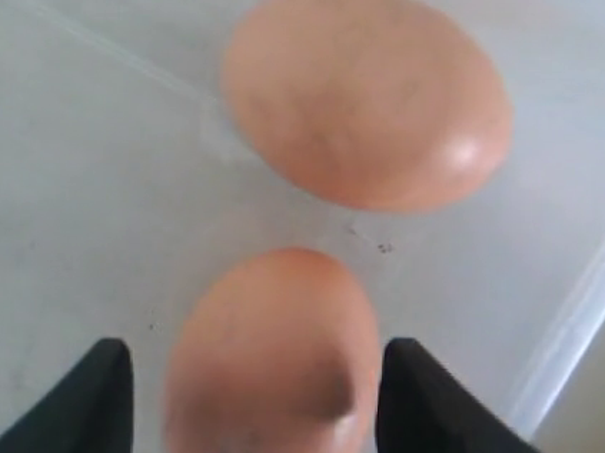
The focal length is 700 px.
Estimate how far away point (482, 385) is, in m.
0.17
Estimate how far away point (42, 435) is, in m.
0.09
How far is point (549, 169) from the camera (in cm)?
16.8
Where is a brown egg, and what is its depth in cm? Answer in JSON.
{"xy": [359, 92], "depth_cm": 11.6}
